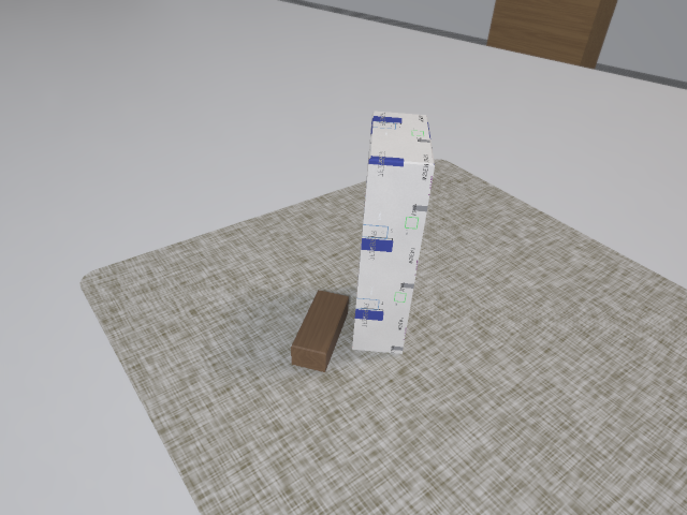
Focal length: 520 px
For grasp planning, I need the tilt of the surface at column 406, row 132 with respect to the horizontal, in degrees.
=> 0
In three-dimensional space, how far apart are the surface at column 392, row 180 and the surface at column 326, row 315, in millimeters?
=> 110
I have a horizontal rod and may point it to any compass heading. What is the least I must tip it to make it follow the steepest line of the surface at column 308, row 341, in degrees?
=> 0
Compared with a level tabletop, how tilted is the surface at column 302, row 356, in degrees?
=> 90
